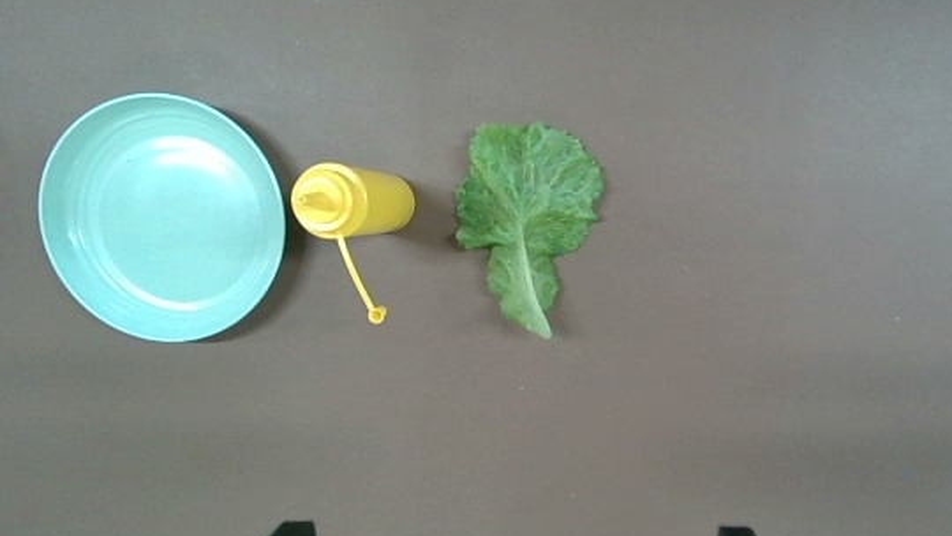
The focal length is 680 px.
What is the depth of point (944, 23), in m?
0.538
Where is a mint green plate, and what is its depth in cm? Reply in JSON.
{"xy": [163, 219], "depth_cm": 56.3}
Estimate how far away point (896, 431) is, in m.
0.584
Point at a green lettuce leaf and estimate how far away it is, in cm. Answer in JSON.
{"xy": [526, 198], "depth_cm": 54.3}
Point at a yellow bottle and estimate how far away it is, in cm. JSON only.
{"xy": [339, 201], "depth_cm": 41.4}
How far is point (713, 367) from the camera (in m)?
0.578
